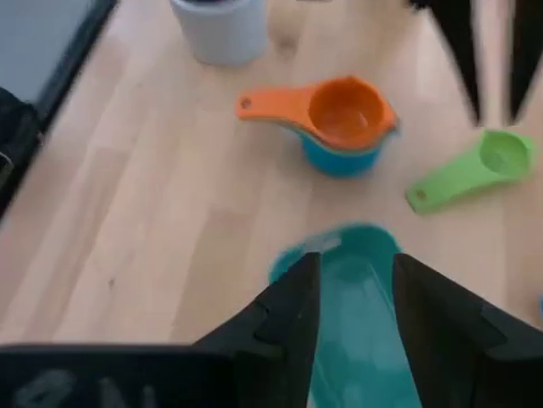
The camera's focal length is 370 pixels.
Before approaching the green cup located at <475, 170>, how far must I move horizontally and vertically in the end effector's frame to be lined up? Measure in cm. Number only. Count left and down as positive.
[-13.3, 3.6]
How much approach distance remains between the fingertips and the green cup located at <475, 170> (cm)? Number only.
24.0
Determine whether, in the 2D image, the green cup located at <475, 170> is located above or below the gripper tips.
above
